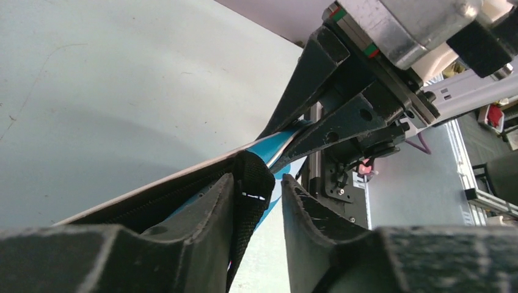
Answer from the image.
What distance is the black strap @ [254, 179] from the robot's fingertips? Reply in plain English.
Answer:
The straight-line distance between the gripper tips and the black strap @ [254, 179] is 0.3 cm.
